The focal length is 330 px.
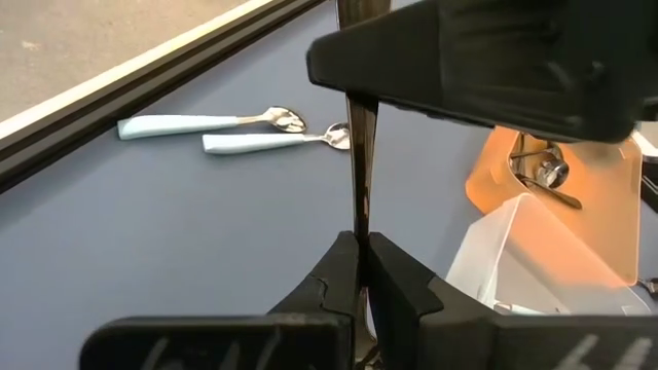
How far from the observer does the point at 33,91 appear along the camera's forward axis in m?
1.045

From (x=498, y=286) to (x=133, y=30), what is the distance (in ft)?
4.916

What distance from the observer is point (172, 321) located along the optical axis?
1.37 inches

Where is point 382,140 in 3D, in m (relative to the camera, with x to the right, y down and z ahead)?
(0.055, -0.052, 0.357)

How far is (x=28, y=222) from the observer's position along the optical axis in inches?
8.18

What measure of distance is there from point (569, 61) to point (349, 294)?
7.9 cm

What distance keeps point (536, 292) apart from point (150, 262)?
37.5cm

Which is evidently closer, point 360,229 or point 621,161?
point 360,229

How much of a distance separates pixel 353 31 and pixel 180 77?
0.237m

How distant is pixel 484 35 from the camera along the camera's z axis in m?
0.087

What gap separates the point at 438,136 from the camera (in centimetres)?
39.6

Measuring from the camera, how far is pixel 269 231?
0.880ft

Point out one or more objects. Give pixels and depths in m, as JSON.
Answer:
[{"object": "dark-handled spoon", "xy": [359, 163], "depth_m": 0.093}]

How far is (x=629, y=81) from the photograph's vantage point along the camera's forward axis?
7.8cm

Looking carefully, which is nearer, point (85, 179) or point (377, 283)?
point (377, 283)

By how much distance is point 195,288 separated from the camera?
0.231 metres

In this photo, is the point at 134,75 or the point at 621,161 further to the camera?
the point at 621,161

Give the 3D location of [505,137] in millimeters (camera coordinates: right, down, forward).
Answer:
(196, -58, 375)
